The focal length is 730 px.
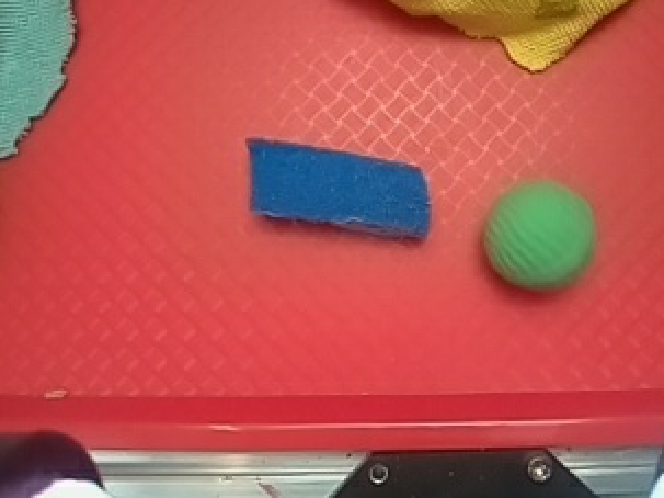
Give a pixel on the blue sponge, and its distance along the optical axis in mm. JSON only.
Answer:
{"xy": [334, 185], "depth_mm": 282}

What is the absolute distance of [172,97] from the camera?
30.2 cm

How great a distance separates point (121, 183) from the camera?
11.85 inches

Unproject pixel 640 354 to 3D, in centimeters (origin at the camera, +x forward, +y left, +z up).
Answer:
(28.5, -12.4, -4.3)

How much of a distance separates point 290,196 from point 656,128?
15.3cm

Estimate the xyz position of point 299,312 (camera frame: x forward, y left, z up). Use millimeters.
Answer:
(294, 13, -26)

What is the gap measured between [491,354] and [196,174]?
0.141 metres

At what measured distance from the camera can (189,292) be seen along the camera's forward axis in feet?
0.974

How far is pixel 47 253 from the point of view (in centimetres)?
30.1

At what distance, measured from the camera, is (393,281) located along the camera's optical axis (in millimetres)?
292

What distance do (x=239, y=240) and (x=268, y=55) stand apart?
0.255ft

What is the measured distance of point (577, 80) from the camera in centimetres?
29.2

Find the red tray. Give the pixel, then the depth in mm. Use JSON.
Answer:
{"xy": [134, 317], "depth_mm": 298}

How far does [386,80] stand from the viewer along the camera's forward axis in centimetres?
29.6

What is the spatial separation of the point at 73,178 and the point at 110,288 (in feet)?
0.159

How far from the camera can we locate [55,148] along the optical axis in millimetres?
304

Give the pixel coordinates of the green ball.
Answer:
(542, 235)
